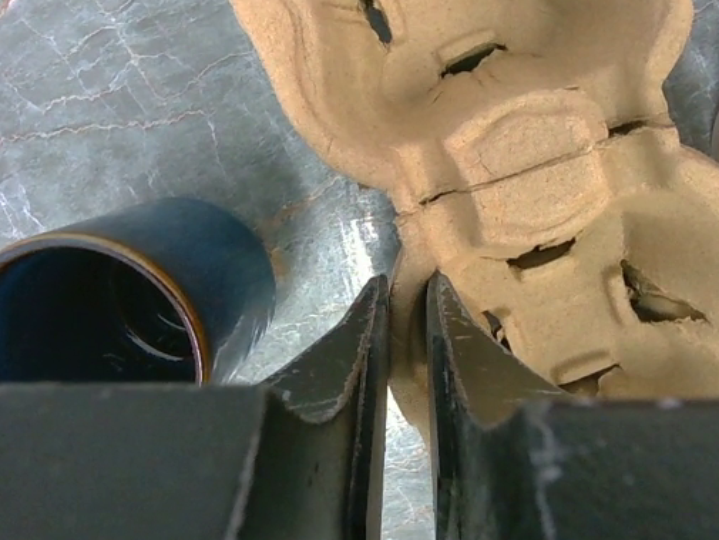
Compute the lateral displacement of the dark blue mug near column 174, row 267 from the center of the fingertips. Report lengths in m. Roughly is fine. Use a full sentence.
The arm's lateral step to align the jaws with the dark blue mug near column 174, row 267 is 0.06 m to the left.

